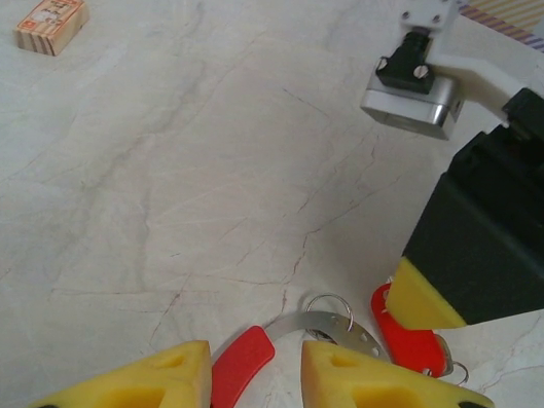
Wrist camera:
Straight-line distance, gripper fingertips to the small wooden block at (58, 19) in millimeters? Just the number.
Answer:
306
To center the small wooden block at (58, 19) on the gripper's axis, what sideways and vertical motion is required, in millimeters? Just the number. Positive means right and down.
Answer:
-144, -70
